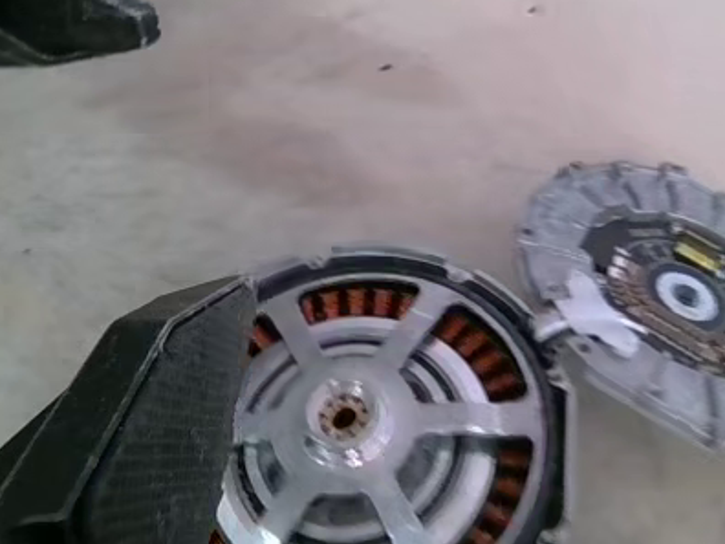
Prompt: Who is nearer to the camera, the surface at (72, 165) or the surface at (356, 447)?
Response: the surface at (356, 447)

Prompt: Who is nearer to the camera, the surface at (711, 361) or the surface at (127, 374)?
Response: the surface at (127, 374)

Prompt: Estimate how far from the lens the surface at (497, 407) is. Round it.
Response: 5 inches

Prompt: Judging from the image, how far is the surface at (555, 369) from the surface at (72, 165)? Round it.
Response: 6 inches

Prompt: what depth is the surface at (555, 369) at
Round it.
Response: 6 inches

Prompt: Depth of the surface at (352, 403) from the viewer? Round it.
Response: 6 inches

Prompt: how far is the surface at (356, 447) from the surface at (497, 407) in real life
Round it.
Response: 1 inch

